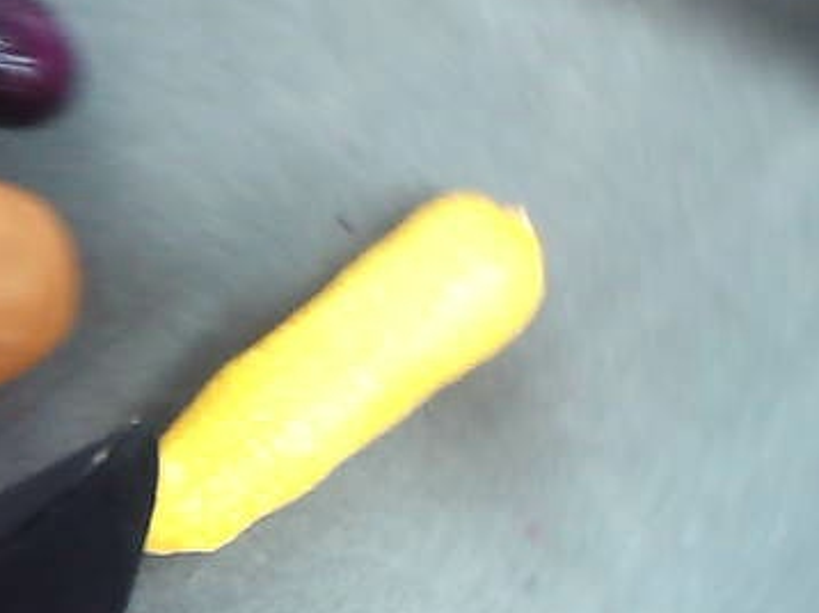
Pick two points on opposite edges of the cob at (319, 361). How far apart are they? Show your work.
Actual size ~ 4.1 cm
Endpoints: (284, 318), (379, 435)
Apparent size = sqrt((379 - 284)**2 + (435 - 318)**2) = 151 px
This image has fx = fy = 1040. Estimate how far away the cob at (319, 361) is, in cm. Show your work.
Depth = focal length * actual size / apparent size = 1040 * 4.1 / 151 = 28.2 cm
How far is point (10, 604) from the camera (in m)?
0.10
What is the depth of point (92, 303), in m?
0.31
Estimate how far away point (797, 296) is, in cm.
33.9
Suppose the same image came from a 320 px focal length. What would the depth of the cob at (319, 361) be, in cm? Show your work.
Depth = focal length * actual size / apparent size = 320 * 4.1 / 151 = 8.7 cm
